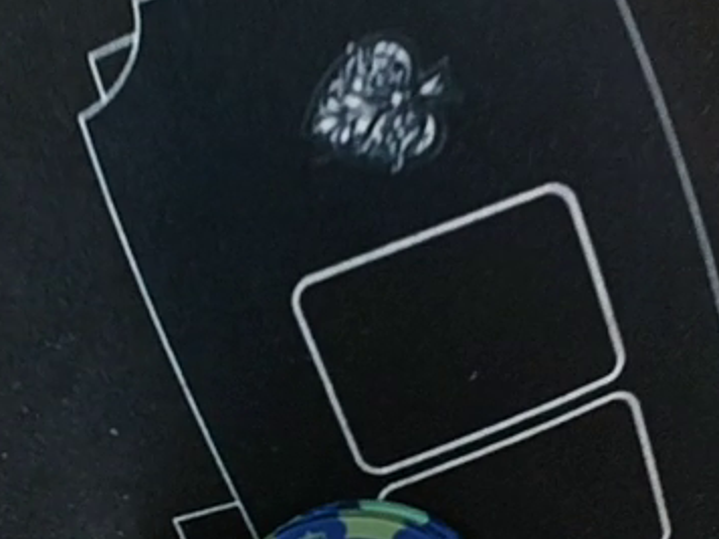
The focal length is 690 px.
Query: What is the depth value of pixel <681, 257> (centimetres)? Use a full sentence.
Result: The distance between the lens and pixel <681, 257> is 10.3 cm.
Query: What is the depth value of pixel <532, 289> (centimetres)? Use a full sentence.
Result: The distance between the lens and pixel <532, 289> is 10.3 cm.
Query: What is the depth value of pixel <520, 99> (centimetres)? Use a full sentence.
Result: The distance between the lens and pixel <520, 99> is 10.0 cm.
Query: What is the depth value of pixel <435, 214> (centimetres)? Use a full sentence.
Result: The distance between the lens and pixel <435, 214> is 10.1 cm.
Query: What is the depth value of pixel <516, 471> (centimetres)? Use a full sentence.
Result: The distance between the lens and pixel <516, 471> is 10.6 cm.
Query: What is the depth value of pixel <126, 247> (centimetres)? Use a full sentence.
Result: The distance between the lens and pixel <126, 247> is 10.0 cm.
